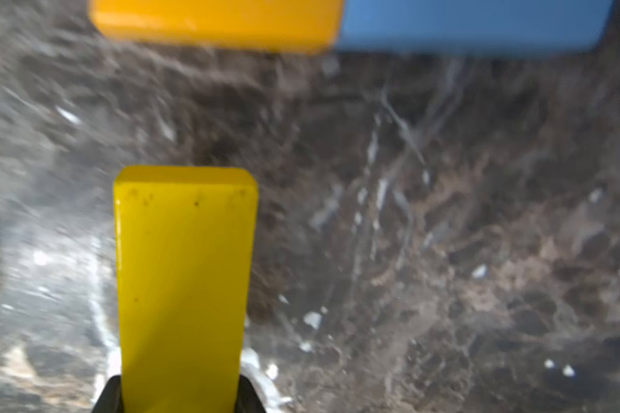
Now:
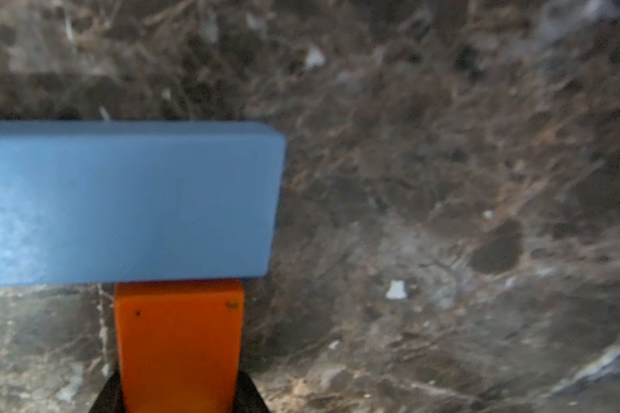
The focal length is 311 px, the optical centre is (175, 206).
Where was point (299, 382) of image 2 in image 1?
[551, 239]
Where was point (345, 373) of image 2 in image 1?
[604, 234]
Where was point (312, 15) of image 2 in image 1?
out of view
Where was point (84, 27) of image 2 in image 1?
out of view
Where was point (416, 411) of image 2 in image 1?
out of view
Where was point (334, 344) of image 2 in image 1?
[598, 192]
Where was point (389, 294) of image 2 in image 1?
out of view
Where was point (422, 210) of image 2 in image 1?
out of view
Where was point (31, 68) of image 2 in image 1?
out of view
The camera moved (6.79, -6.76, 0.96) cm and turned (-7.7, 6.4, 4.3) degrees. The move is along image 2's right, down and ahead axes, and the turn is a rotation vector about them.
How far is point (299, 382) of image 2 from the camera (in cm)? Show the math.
Match in image 1: (551, 239)
Lens distortion: small, but non-square pixels can throw off triangulation
Depth by eye ≈ 10.3 cm
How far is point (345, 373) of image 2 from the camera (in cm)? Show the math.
Match in image 1: (604, 234)
Lens distortion: small, but non-square pixels can throw off triangulation
Depth by eye ≈ 10.3 cm
